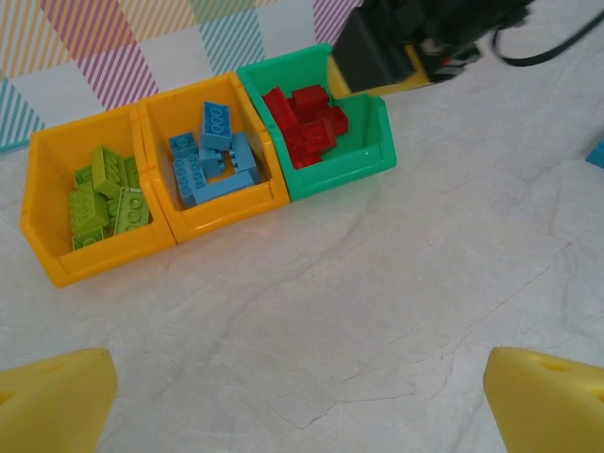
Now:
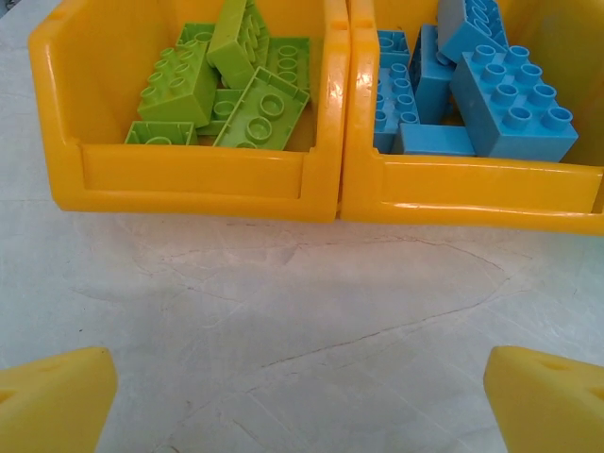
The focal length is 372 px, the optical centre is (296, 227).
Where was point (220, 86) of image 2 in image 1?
[107, 199]
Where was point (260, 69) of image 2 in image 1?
[122, 188]
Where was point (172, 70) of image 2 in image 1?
[80, 204]
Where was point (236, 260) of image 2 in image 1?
[145, 277]
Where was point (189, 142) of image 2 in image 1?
[103, 237]
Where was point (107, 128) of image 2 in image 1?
[62, 245]
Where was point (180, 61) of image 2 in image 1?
[82, 198]
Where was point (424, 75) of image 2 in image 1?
[202, 158]
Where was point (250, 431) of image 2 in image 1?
[170, 334]
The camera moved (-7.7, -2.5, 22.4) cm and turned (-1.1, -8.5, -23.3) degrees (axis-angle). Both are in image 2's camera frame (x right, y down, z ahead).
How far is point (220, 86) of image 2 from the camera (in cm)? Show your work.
In image 1: (107, 199)
Lens distortion: small
Without the rotation = (107, 199) rotated by (1.1, 8.5, 23.3) degrees = (196, 136)
Shift in y = 136 - 86 = 50 px
Pixels from centre = 136 - 227 = -91 px
Depth = (focal length × move down - pixels from centre × move ahead) / shift = (372 × (-2.5) - (-91) × 22.4) / 50 = (-930 - (-2038.4)) / 50 = 1108.4 / 50 = 22.2 cm
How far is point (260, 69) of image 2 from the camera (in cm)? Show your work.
In image 1: (122, 188)
Lens distortion: small
Without the rotation = (122, 188) rotated by (1.1, 8.5, 23.3) degrees = (212, 131)
Shift in y = 131 - 69 = 62 px
Pixels from centre = 131 - 227 = -96 px
Depth = (focal length × move down - pixels from centre × move ahead) / shift = (372 × (-2.5) - (-96) × 22.4) / 62 = (-930 - (-2150.4)) / 62 = 1220.4 / 62 = 19.7 cm
